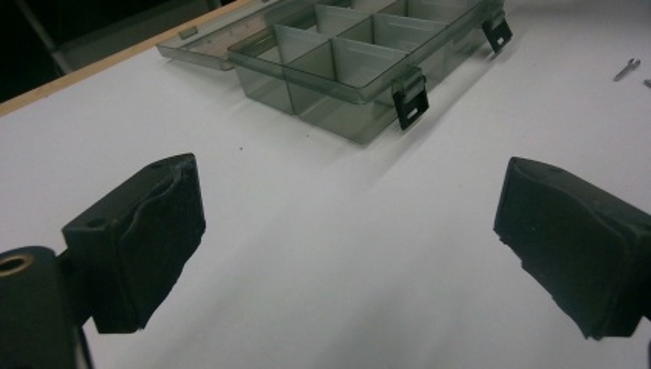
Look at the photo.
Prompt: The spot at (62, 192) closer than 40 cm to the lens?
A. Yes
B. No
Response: A. Yes

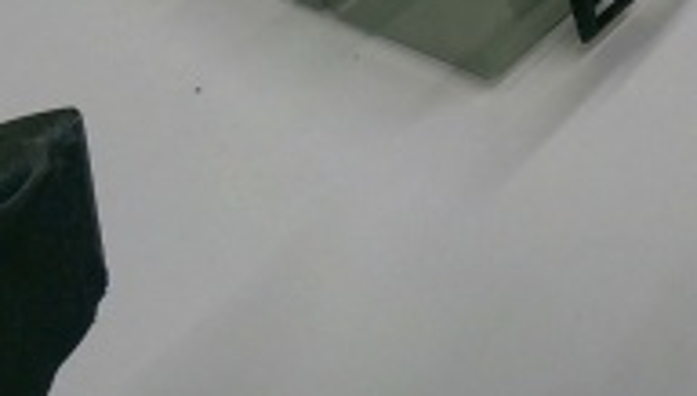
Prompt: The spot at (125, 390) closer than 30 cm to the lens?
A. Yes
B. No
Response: A. Yes

